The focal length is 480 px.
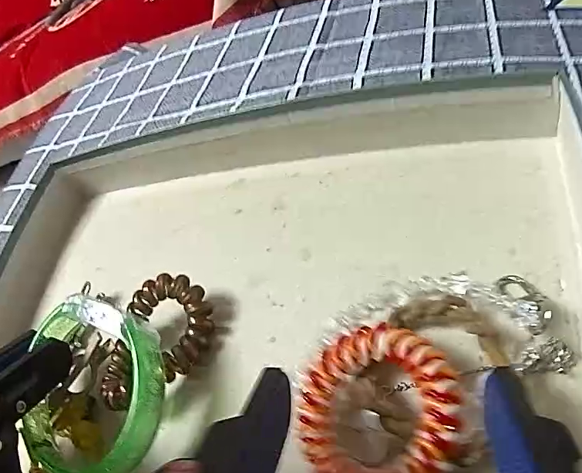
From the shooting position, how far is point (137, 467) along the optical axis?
0.153 metres

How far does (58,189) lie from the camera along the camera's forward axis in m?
0.279

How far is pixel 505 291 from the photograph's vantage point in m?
0.150

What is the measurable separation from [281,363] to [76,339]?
0.323 feet

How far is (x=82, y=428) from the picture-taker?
6.79 inches

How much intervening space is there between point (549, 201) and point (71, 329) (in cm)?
20.7

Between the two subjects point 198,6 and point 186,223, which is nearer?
point 186,223

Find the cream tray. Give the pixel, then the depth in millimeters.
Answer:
(321, 228), 198 millimeters

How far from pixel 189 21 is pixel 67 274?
802 mm

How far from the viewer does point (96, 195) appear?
11.23 inches

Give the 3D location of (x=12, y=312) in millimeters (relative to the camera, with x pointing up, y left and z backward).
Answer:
(-40, 164, -239)

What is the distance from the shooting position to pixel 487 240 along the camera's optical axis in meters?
0.165

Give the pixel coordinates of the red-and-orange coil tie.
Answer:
[387,417]

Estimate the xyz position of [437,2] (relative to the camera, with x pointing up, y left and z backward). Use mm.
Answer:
(161, -92, -284)

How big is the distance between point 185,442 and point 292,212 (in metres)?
0.106

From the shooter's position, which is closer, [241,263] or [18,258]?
[241,263]

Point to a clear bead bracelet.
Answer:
[476, 294]

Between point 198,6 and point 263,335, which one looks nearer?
point 263,335

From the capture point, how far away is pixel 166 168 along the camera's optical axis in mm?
254

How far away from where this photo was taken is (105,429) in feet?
0.579
